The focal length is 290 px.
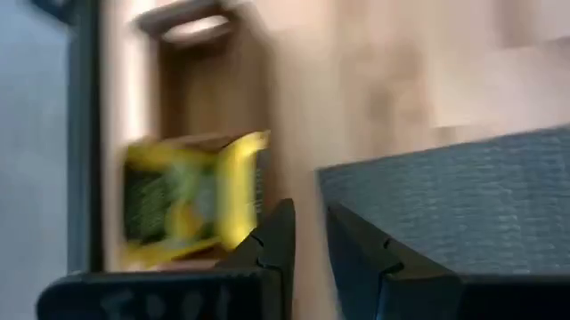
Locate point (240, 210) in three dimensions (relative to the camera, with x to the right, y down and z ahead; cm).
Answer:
(-2.9, 2.9, 17.8)

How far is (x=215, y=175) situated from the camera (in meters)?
0.184

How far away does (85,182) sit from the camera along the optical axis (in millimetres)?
254

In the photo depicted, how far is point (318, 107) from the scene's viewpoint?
219mm

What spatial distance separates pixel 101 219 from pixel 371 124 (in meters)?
0.248

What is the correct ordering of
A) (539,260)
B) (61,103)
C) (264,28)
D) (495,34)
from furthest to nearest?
1. (61,103)
2. (264,28)
3. (495,34)
4. (539,260)

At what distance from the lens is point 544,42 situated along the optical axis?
0.597 feet

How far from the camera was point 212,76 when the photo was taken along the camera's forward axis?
24.0 cm

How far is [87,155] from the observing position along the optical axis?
10.14 inches

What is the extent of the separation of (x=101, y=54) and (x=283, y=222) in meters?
0.297

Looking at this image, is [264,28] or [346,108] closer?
[346,108]

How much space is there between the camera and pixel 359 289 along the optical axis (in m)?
0.072

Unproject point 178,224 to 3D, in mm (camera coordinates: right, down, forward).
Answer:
(-68, 38, 179)

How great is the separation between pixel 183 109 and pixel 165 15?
2.84 inches

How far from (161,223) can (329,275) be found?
0.118 meters

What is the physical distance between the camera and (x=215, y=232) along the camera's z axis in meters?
0.182

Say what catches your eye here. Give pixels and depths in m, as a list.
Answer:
- box (209, 98): 0.239 m

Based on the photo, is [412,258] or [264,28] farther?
[264,28]
